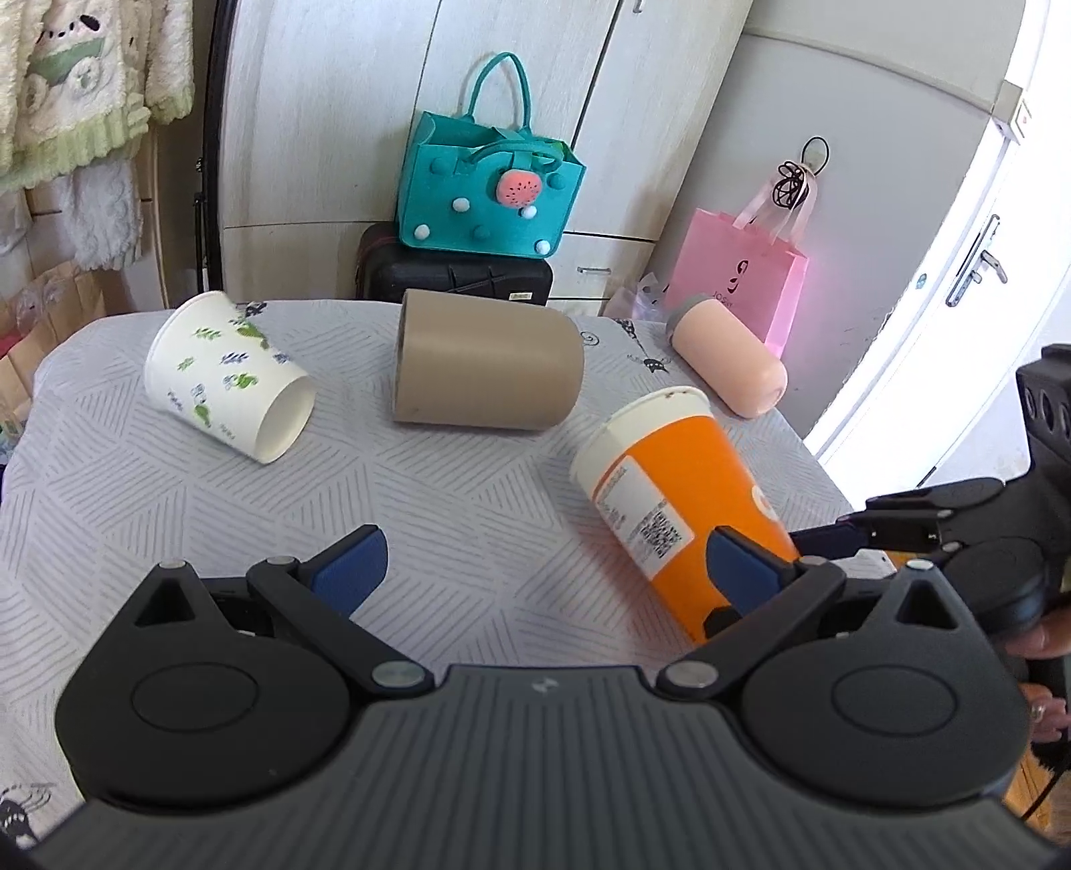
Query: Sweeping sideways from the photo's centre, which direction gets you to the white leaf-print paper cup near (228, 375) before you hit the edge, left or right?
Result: Left
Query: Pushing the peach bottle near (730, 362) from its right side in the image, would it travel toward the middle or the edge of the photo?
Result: The middle
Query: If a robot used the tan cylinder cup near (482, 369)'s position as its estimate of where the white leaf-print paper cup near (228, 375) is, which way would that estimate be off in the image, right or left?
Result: Right
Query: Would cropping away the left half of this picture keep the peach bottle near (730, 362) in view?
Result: Yes
